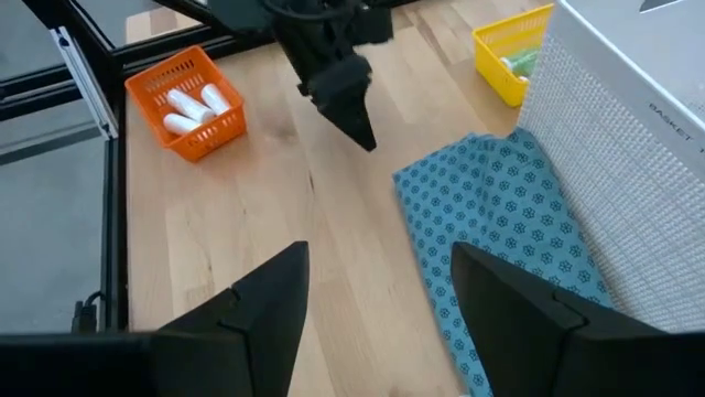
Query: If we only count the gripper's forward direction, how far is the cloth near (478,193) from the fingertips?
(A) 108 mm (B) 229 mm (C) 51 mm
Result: B
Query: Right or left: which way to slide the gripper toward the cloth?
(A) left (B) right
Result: B
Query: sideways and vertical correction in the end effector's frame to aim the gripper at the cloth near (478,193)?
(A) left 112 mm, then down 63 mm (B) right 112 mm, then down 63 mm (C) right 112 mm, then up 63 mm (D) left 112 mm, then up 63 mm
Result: B
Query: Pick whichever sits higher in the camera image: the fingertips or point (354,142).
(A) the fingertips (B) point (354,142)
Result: B
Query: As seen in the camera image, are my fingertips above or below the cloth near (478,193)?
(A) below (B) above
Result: A
